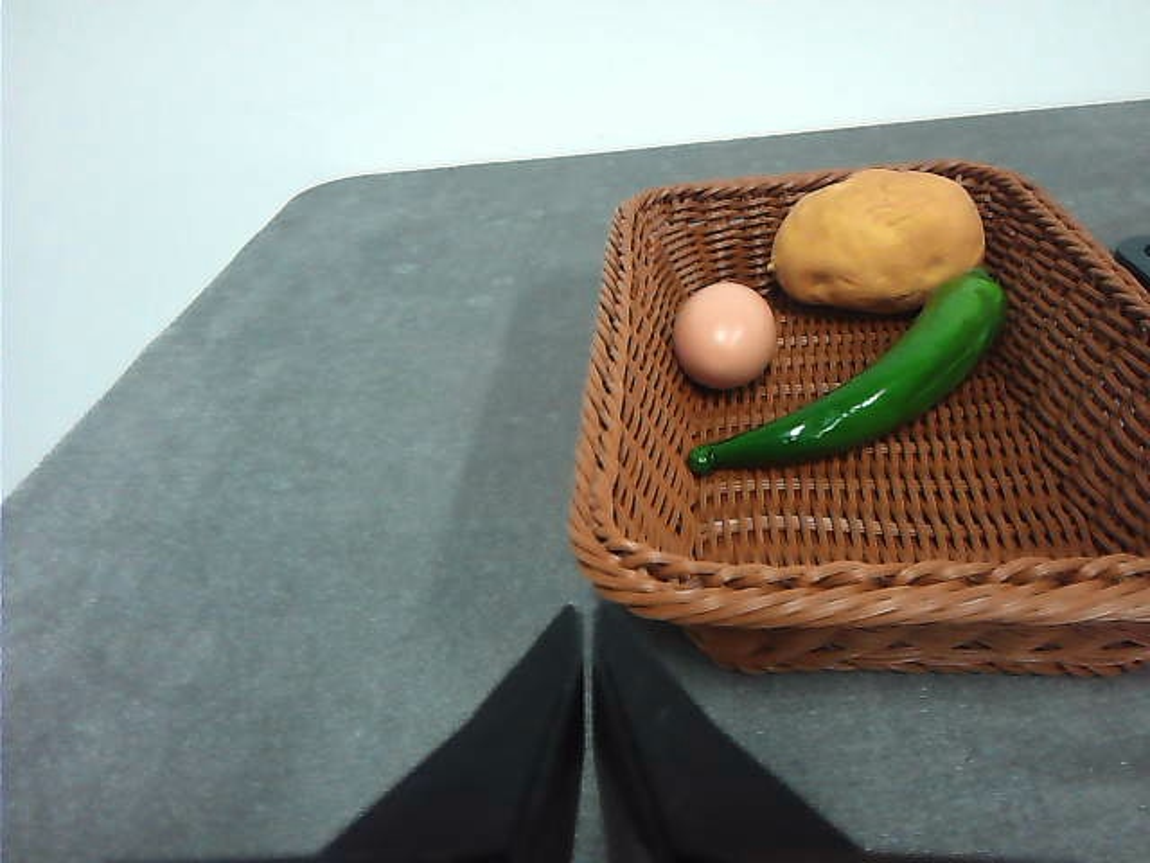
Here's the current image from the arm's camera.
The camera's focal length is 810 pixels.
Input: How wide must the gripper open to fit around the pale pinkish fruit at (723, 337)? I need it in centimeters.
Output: Approximately 4.2 cm.
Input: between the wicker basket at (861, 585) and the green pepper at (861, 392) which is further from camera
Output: The green pepper is further.
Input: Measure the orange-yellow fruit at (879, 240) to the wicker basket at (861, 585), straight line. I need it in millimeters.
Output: Roughly 208 mm in a straight line.
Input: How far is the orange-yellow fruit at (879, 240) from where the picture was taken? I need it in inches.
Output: Roughly 14.0 in from the viewpoint.
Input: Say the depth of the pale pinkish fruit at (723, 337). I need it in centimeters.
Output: Close to 33.0 cm.
